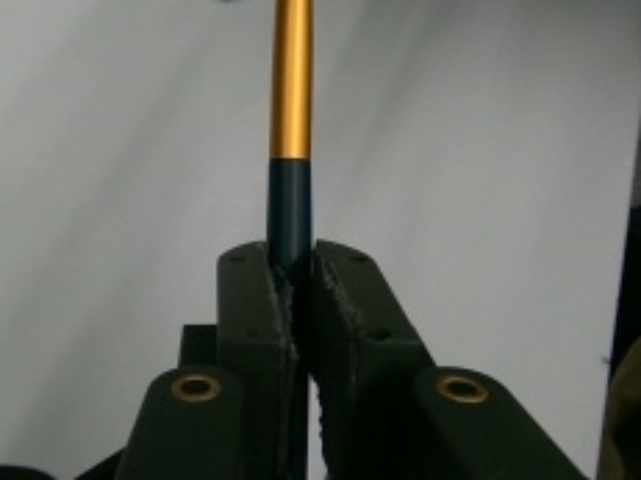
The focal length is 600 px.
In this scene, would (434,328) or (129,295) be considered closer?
(129,295)

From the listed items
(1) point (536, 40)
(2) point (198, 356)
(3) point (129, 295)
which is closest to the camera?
(2) point (198, 356)

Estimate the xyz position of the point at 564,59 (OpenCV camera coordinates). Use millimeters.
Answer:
(109, -82, 293)

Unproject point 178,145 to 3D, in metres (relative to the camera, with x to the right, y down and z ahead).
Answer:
(-0.054, -0.036, 0.226)

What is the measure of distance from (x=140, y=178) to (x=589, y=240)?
0.568 feet

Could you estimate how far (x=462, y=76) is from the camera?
0.275m

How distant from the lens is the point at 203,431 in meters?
0.060

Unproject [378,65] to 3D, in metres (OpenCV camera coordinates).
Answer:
(0.024, -0.075, 0.267)

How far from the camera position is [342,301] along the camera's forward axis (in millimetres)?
83

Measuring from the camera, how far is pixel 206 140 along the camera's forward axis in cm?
22.9

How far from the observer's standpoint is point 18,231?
19.5cm

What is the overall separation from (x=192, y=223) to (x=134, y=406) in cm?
6.7

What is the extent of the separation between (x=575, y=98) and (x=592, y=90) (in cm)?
1.1

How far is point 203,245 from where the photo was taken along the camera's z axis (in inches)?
8.24

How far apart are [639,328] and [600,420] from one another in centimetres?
16.7

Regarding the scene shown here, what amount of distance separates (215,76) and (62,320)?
0.384 feet

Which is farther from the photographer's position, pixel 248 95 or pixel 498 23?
pixel 498 23

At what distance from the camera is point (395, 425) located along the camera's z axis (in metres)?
0.075

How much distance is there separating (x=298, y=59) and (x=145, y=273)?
0.126 metres

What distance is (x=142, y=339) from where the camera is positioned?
0.189 meters

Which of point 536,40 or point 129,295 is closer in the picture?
point 129,295

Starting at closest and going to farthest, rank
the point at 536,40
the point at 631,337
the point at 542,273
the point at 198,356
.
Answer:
the point at 198,356 < the point at 542,273 < the point at 536,40 < the point at 631,337

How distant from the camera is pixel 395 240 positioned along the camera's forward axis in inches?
9.00
